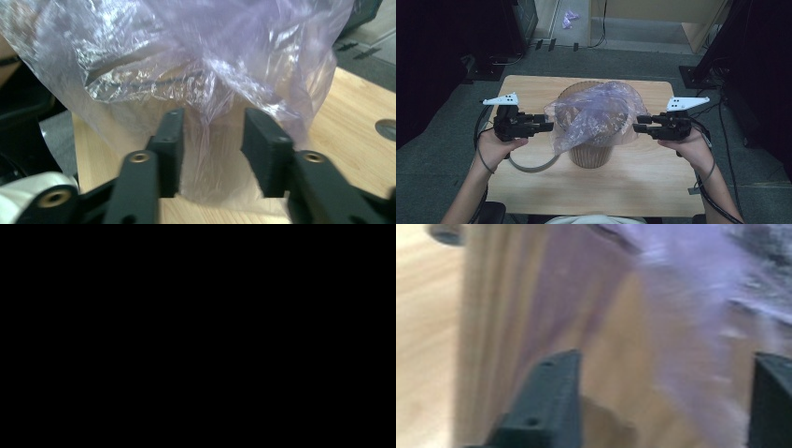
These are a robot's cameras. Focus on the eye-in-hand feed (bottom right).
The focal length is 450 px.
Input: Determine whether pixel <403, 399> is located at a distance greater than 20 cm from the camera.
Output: Yes.
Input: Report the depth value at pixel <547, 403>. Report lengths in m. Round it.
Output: That's 0.08 m.
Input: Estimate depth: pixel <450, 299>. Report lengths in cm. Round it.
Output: The camera is 44 cm from pixel <450, 299>.
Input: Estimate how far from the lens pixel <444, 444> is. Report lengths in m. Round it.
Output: Somewhere near 0.33 m.
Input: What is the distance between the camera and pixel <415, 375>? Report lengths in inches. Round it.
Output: It's 14 in away.
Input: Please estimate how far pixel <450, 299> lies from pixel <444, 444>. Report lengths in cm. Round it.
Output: 16 cm
